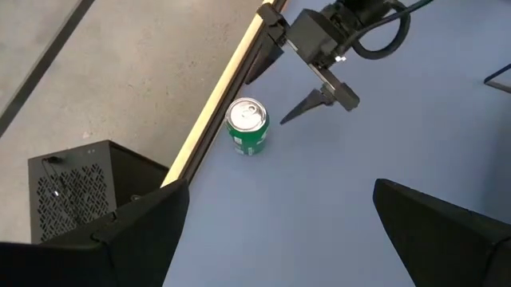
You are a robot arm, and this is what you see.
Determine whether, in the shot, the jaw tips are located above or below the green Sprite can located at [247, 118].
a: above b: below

b

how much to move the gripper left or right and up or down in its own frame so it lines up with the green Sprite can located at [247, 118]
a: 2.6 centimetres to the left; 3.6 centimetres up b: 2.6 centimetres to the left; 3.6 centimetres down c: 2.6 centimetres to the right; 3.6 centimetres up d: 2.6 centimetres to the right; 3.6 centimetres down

b

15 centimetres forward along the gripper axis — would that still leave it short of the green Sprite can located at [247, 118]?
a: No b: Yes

b

